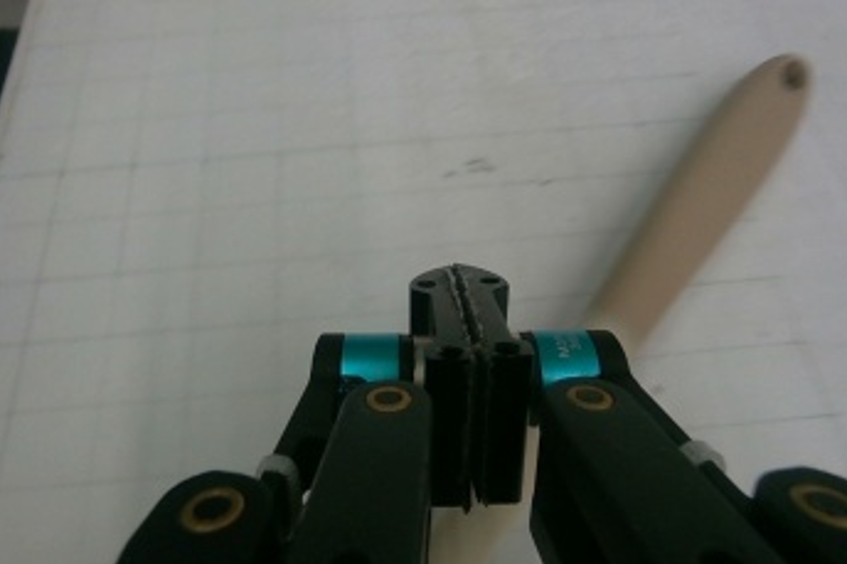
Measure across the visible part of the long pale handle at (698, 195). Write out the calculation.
Real span: about 2.3 cm
Edge pixels: (670, 175), (734, 221)
Apparent span = sqrt((734 - 670)^2 + (221 - 175)^2) = 79 px
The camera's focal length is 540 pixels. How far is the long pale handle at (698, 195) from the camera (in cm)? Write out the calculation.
Depth = focal length * real span / apparent span = 540 * 2.3 / 79 = 15.7 cm
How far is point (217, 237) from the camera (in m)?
0.16
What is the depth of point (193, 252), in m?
0.16
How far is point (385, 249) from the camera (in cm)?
15.8
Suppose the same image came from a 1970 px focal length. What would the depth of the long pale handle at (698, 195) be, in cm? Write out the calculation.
Depth = focal length * real span / apparent span = 1970 * 2.3 / 79 = 57.4 cm
